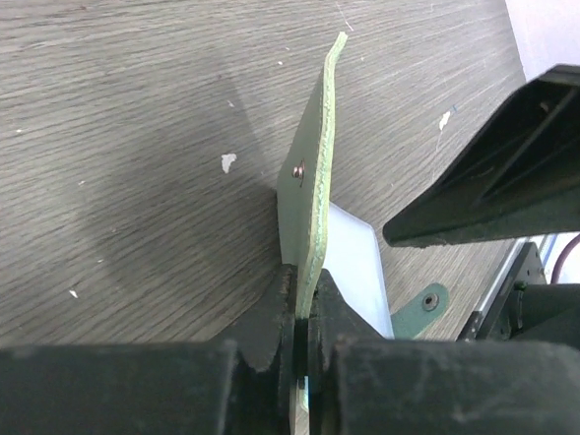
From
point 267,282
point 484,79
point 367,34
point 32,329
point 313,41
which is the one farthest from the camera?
point 484,79

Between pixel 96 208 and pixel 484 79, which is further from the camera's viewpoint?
pixel 484 79

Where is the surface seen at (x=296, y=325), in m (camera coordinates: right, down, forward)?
(0.002, 0.024, 0.096)

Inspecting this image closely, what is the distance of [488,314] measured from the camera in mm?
359

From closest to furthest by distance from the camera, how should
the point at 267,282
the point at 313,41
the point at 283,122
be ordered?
the point at 267,282 → the point at 283,122 → the point at 313,41

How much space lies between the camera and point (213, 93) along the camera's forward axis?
189mm

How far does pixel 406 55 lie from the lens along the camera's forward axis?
319 mm

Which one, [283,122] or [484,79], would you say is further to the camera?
[484,79]

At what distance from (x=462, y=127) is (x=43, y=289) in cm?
34.9

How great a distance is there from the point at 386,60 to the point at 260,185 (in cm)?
15.9

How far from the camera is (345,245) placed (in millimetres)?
203

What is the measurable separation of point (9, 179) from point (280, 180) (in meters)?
0.100

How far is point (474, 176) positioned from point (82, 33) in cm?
14.8

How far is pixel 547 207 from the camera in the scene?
4.59 inches

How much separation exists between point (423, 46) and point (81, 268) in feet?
1.016

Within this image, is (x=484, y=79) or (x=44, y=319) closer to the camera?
(x=44, y=319)

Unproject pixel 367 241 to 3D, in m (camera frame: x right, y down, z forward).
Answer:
(0.040, 0.012, 0.217)

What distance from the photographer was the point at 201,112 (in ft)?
0.602

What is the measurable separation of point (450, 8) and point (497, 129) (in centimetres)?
29.9

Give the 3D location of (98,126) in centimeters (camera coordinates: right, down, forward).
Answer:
(-6.7, -3.2, 15.3)

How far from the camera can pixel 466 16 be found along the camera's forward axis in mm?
417

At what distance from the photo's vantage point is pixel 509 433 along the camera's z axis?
2.9cm

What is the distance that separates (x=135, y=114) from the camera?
163 millimetres
